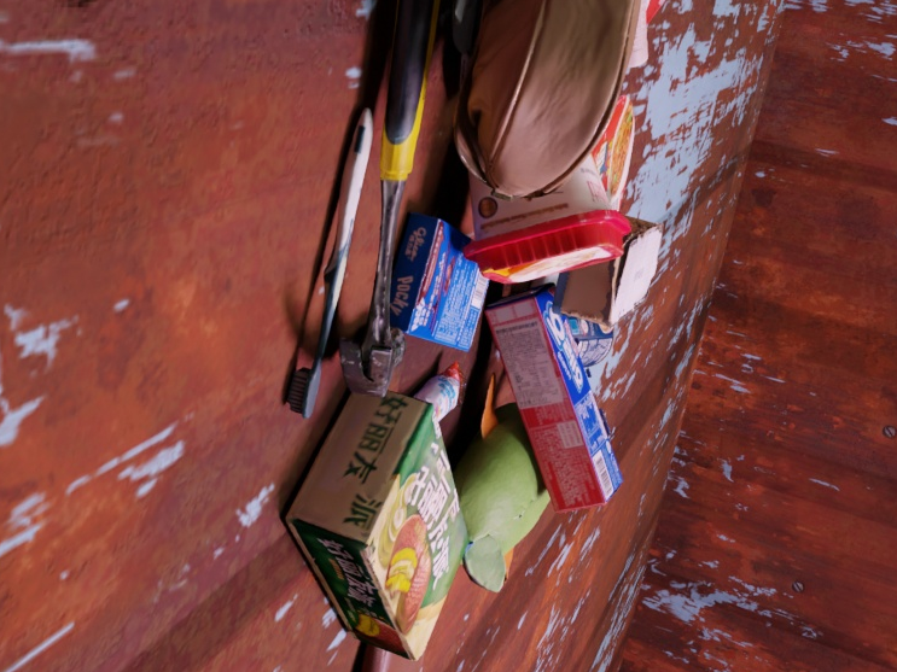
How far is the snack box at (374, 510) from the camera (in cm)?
82.1
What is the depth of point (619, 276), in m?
0.987
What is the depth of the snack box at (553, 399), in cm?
102.6
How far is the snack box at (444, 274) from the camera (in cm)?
84.3
